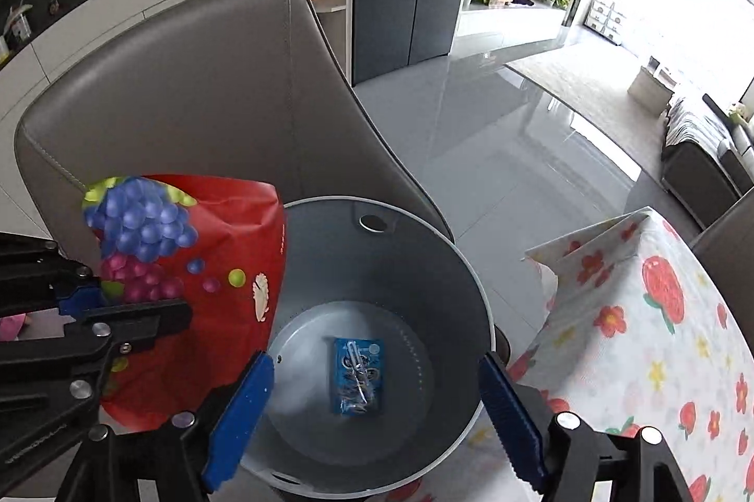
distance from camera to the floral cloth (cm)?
20.1
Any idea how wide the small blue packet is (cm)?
6.5
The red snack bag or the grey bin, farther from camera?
grey bin
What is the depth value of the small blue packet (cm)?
41.4
